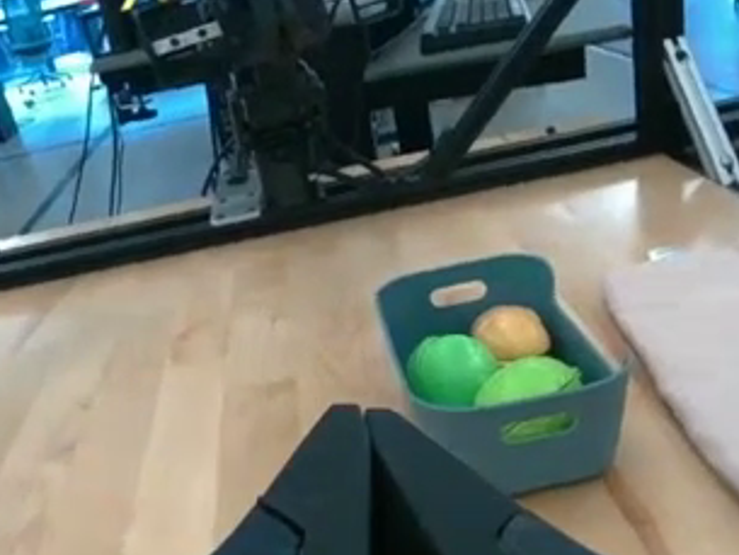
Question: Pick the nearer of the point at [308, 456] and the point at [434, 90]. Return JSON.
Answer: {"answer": "point at [308, 456]"}

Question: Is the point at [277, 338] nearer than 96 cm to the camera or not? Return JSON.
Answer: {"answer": true}

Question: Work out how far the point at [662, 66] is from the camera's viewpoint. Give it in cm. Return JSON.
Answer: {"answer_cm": 75.9}

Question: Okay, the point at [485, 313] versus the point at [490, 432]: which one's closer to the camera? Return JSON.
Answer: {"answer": "point at [490, 432]"}

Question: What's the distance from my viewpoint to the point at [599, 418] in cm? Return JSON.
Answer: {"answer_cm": 35.4}

